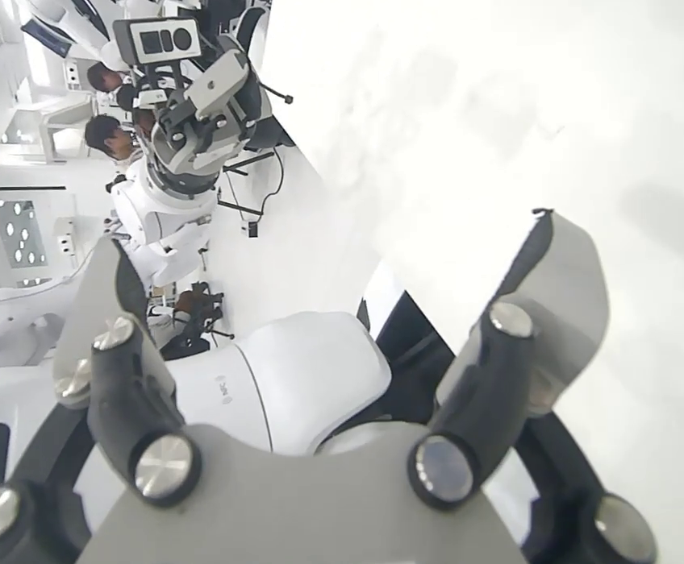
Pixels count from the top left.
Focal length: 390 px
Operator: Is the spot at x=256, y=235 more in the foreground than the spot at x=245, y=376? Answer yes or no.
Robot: No
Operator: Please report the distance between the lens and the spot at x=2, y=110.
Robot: 4.37 m
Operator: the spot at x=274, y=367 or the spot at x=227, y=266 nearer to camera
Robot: The spot at x=274, y=367
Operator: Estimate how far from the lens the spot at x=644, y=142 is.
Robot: 0.18 m
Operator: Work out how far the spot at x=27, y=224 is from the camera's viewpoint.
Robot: 4.74 m
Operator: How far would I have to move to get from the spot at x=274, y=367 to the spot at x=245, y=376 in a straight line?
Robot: 0.04 m
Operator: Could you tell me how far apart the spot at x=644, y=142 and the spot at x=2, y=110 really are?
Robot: 6.89 m
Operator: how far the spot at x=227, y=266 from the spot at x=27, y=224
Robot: 3.28 m
